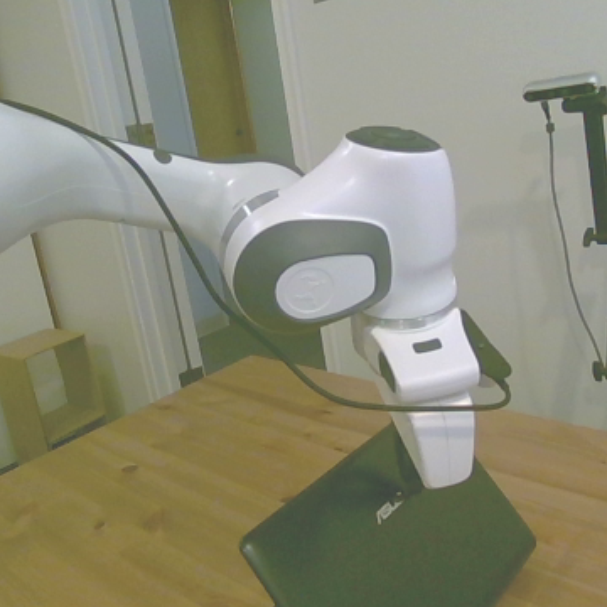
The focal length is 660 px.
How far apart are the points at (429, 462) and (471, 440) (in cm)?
3.5
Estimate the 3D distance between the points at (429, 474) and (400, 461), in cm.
12.8
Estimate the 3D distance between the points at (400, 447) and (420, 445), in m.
0.127
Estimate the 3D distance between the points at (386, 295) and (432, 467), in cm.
13.2
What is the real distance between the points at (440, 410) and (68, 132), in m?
0.322
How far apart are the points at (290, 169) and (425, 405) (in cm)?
21.9
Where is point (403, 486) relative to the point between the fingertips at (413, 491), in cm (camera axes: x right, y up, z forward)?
-1.1, 0.9, -1.3
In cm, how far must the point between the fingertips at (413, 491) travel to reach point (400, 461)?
4.3
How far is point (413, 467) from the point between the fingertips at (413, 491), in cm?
4.7
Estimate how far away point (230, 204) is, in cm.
49.3
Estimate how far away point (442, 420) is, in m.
0.481
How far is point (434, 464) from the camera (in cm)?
49.0
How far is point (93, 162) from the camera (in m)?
0.466
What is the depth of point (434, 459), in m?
0.487
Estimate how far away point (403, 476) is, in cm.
61.5
